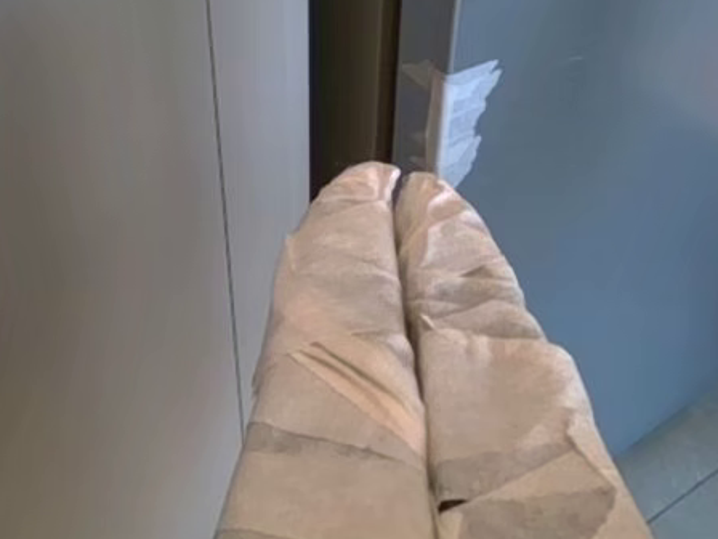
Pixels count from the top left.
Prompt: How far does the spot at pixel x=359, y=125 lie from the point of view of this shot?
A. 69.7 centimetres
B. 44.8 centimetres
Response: A

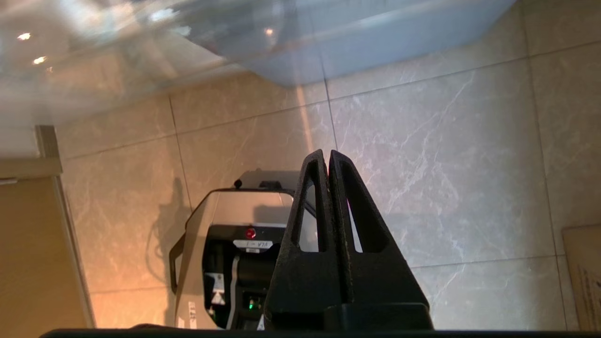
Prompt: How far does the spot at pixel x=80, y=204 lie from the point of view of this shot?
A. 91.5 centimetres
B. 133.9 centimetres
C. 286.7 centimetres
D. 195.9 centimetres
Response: B

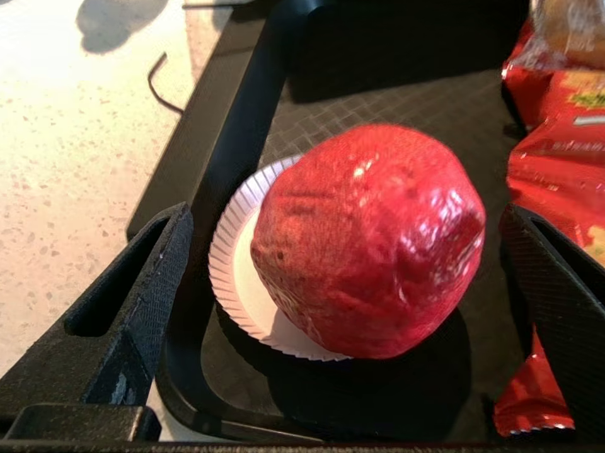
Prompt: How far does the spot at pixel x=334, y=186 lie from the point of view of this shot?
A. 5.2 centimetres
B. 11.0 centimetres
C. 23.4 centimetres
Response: B

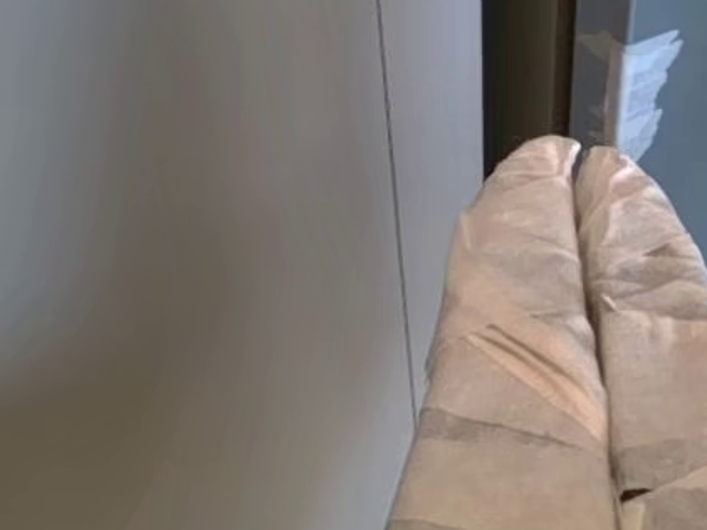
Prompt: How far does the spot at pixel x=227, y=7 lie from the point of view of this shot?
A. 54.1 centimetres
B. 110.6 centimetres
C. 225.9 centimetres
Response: A

